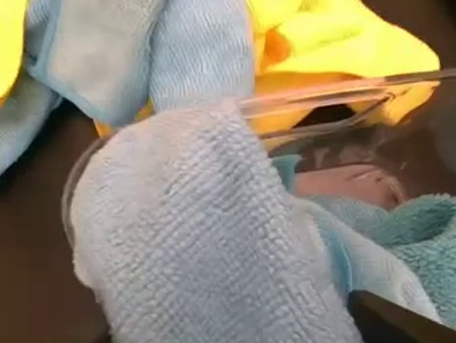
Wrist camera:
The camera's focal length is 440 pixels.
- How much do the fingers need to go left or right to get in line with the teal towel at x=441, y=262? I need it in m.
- 0.075 meters to the right
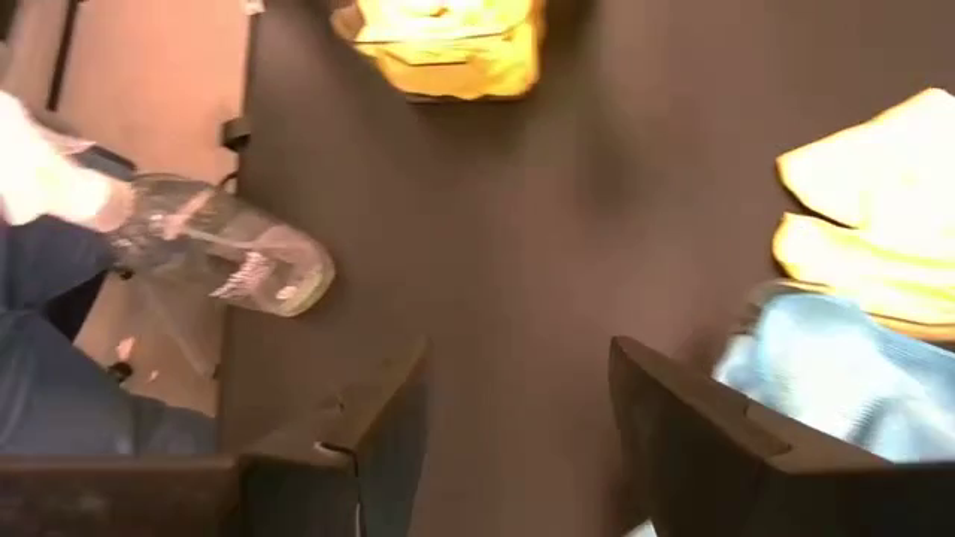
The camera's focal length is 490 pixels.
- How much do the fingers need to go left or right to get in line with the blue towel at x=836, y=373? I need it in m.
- 0.179 meters to the right
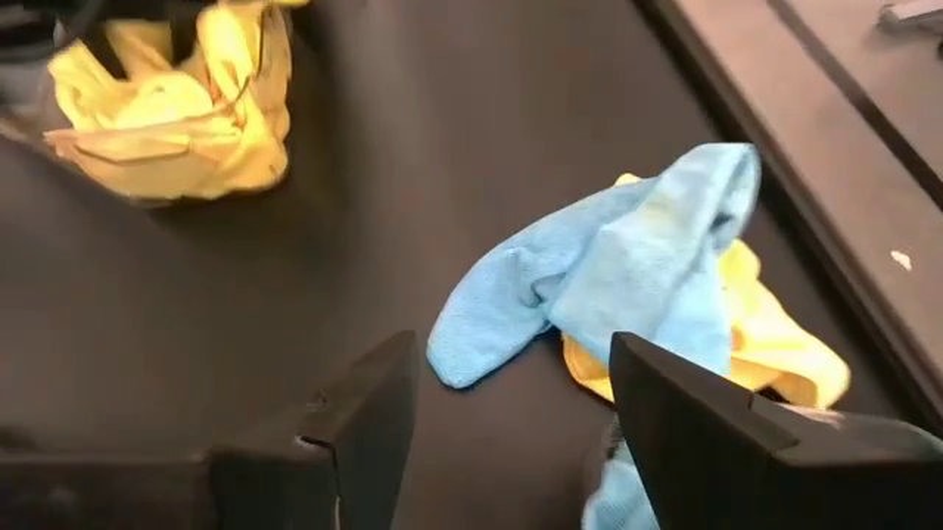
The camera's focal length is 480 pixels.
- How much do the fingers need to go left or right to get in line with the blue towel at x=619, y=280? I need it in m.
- 0.082 meters to the right
